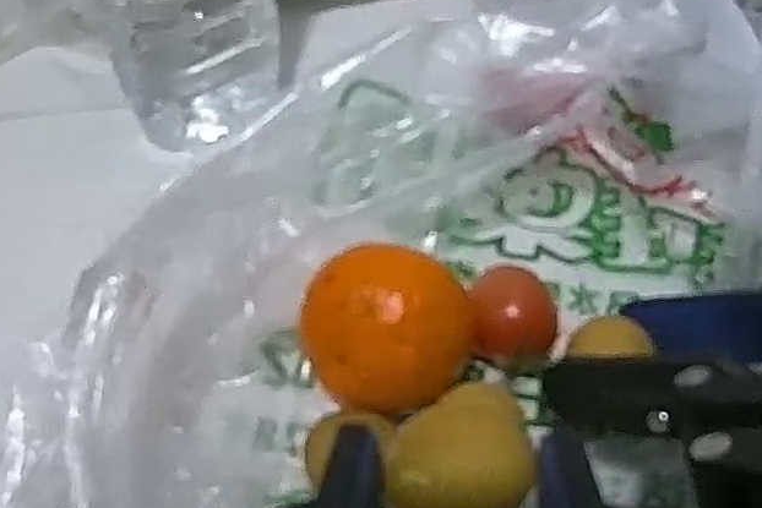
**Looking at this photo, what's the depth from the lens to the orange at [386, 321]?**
0.174 m.

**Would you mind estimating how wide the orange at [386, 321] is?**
0.042 m.

